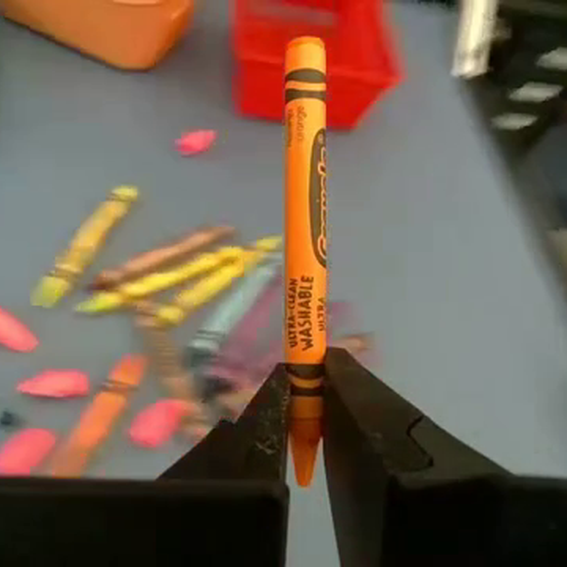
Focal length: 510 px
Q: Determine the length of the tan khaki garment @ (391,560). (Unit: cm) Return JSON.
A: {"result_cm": null}
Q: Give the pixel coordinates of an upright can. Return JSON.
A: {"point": null}
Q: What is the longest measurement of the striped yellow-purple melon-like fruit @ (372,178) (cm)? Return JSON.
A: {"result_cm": null}
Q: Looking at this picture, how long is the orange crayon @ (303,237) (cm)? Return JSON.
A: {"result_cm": 8.4}
